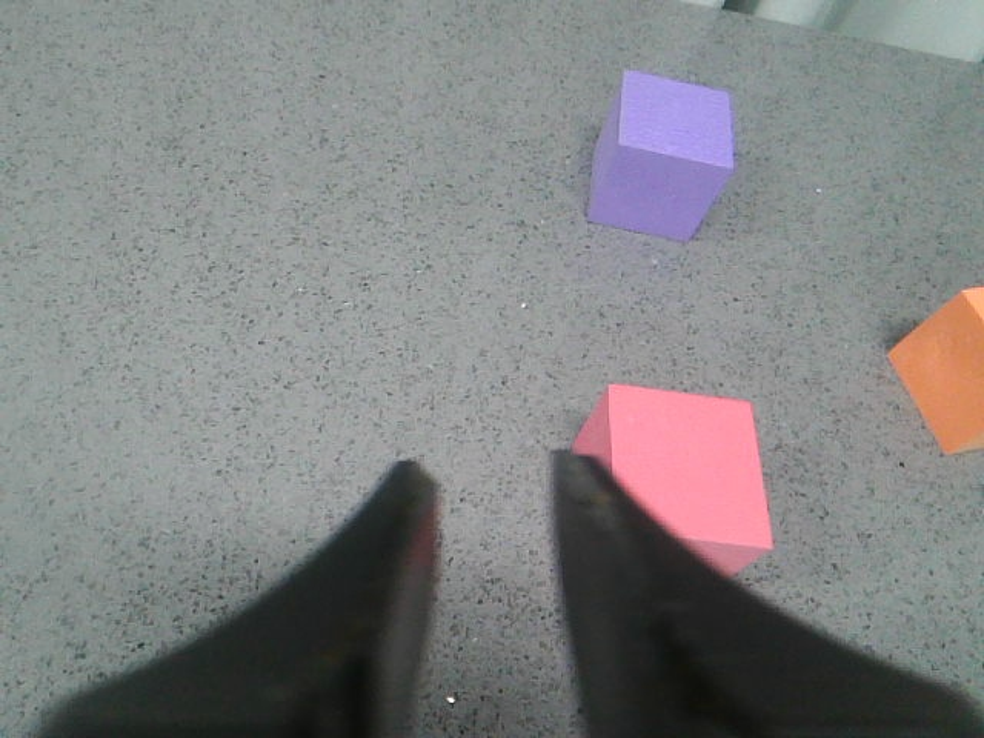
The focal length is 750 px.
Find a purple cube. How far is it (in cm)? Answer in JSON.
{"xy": [664, 154], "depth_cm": 38.2}
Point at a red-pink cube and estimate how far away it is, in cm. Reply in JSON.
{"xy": [681, 452], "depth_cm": 29.0}
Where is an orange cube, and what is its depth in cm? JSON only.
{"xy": [938, 360], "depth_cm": 37.9}
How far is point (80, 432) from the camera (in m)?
0.32
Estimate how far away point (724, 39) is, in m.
0.55
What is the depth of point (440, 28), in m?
0.50
